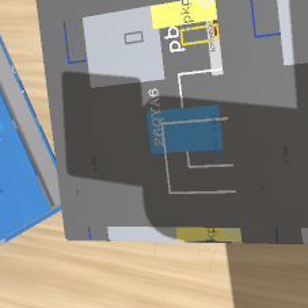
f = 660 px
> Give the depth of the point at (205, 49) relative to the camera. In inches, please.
9.4 in
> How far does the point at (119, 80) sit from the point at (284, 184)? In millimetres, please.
79 mm
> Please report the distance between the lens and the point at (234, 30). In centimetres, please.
23.2 cm
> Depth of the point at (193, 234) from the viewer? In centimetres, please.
25.5 cm
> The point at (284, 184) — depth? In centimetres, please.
23.0 cm
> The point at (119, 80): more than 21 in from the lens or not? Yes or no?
no
